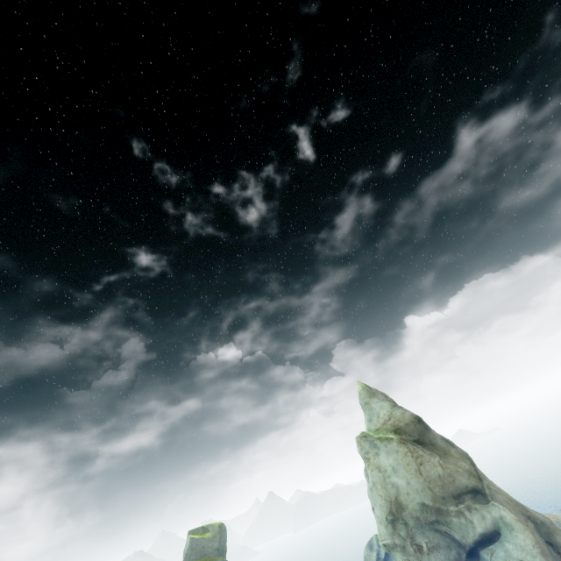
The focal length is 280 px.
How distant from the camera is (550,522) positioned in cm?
2689

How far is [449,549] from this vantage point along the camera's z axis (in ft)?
90.2

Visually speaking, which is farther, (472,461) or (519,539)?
(472,461)

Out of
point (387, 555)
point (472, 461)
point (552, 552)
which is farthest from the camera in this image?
point (387, 555)

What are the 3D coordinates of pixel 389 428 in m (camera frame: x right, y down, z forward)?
(13.86, 18.76, 35.62)

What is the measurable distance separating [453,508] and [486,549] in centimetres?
346

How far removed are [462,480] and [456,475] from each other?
66 centimetres

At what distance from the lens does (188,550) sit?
47281 millimetres

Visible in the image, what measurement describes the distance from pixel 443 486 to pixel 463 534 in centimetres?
377

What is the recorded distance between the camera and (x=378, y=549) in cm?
4316

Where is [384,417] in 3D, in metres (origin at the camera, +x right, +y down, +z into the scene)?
(13.66, 18.03, 36.88)

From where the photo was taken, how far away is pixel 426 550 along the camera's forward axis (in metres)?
27.9

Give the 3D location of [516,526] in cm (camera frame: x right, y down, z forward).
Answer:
(2159, 2248, 2564)

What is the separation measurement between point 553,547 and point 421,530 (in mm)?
10882

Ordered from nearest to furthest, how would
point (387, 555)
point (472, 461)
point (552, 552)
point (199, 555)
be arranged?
1. point (552, 552)
2. point (472, 461)
3. point (387, 555)
4. point (199, 555)

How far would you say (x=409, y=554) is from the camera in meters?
28.2

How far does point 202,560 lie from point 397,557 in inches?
1394

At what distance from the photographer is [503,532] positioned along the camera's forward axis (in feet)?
86.0

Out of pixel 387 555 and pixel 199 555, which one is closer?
pixel 387 555

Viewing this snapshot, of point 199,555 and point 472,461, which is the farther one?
point 199,555

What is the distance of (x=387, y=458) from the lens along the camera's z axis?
110ft

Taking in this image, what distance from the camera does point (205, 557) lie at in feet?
154

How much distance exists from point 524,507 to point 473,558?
7.29 metres
